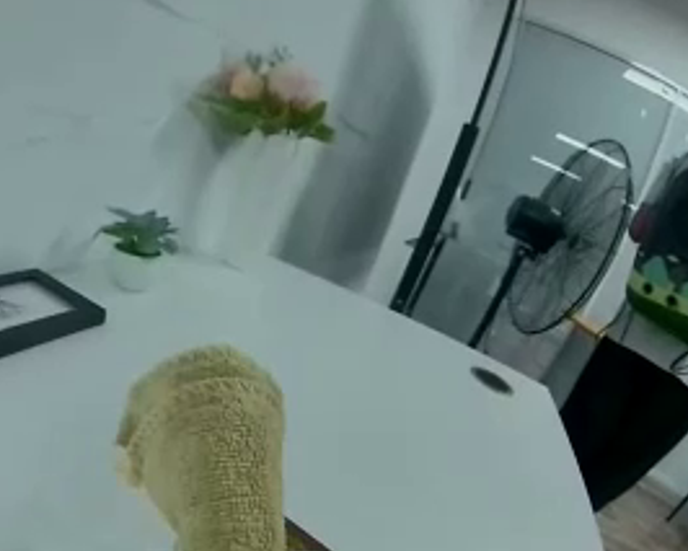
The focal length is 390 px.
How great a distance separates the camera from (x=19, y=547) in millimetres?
106

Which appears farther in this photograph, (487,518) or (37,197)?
(37,197)

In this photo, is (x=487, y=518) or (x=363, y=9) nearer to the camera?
(x=487, y=518)

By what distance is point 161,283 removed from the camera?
43.9cm

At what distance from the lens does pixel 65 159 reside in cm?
33.2

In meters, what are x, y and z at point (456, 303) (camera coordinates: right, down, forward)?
(0.852, 0.200, 3.016)

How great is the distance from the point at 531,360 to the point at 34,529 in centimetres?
315.5

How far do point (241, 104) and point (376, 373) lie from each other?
385 millimetres

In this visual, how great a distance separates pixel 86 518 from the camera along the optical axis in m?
0.138

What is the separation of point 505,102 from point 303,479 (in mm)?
3124

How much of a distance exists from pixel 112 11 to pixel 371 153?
1140 millimetres

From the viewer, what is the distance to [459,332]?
3.038m

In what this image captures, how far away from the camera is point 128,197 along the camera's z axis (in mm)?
437

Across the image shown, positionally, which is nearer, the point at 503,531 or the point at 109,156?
the point at 503,531

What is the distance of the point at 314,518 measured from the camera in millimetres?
203

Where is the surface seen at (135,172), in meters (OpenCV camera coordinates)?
(-0.246, -0.136, 0.434)

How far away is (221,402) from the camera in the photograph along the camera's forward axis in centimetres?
9.4

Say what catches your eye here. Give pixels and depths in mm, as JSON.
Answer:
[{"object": "upright yellow cloth", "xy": [231, 521], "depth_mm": 79}]
